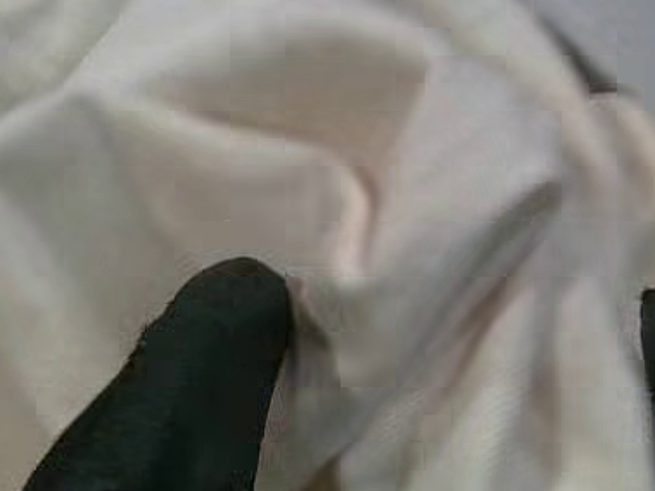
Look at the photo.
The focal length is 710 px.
the point at column 45, row 248 z-depth	10.9cm
proximity winner the point at column 628, row 486 vs the point at column 419, row 76	the point at column 628, row 486
more remote of the point at column 144, row 344 and the point at column 130, row 175	the point at column 130, row 175
viewer distance to the point at column 479, row 125	9.3cm
the point at column 308, row 369 z-depth	9.5cm
3D distance between the point at column 628, row 486 and the point at column 45, row 248	8.7cm
